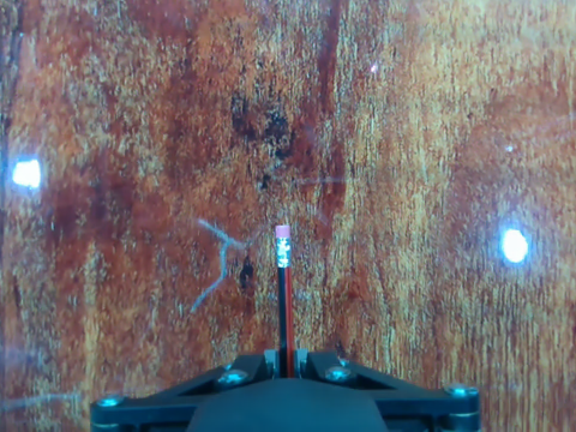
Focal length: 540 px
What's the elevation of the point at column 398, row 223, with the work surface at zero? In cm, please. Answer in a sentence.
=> It's 0.0 cm up.
